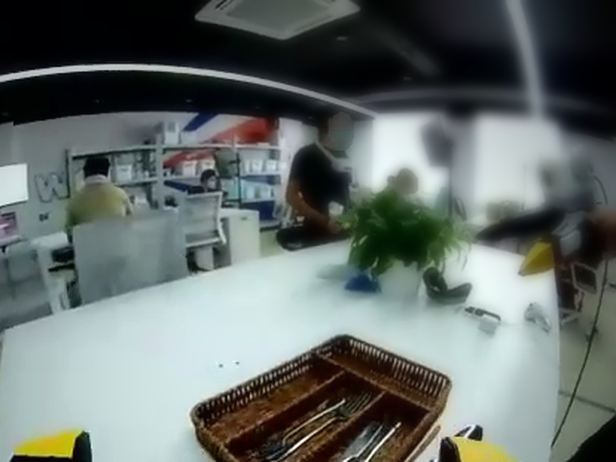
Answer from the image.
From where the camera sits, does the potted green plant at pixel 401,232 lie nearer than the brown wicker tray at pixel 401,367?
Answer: no
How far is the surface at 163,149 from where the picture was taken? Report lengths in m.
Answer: 4.42 meters, roughly.
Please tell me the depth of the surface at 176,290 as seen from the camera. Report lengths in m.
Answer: About 0.96 meters.
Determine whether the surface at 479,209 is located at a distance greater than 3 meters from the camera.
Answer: yes
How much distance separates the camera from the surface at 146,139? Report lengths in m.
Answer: That's 4.34 meters.
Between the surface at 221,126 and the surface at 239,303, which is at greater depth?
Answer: The surface at 221,126 is more distant.
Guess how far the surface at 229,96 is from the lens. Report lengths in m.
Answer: Looks like 4.95 meters.
